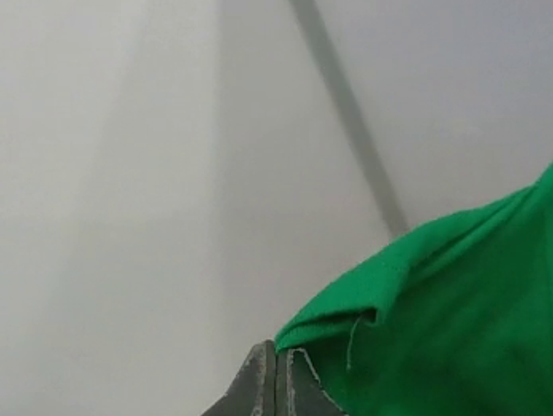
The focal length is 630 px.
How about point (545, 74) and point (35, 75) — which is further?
point (545, 74)

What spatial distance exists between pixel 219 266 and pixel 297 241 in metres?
0.170

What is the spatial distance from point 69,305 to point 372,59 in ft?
2.177

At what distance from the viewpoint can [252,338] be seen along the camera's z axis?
3.379ft

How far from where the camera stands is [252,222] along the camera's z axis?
1041 millimetres

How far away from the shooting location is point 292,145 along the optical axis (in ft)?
3.616

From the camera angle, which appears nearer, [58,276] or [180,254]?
[58,276]

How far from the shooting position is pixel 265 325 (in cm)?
104.6

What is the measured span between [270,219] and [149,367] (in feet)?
1.054

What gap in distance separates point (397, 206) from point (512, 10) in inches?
18.25

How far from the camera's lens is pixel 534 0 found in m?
0.902

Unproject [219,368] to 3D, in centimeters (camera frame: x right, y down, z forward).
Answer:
(-9.2, 25.9, 98.4)

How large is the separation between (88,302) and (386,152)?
2.130ft

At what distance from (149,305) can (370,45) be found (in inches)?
23.04

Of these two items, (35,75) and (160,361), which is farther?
(160,361)

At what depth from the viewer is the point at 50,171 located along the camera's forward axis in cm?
82.7

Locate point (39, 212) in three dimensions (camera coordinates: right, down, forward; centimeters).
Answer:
(-30.8, 0.7, 81.4)

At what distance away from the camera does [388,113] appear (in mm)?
1173

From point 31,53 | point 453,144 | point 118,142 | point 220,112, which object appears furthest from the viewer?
point 453,144

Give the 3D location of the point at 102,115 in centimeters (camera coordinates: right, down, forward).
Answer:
(-23.9, -12.5, 87.9)

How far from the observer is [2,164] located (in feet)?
2.586

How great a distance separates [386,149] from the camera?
1227mm

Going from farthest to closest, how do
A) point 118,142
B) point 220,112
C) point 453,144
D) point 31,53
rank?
point 453,144 → point 220,112 → point 118,142 → point 31,53
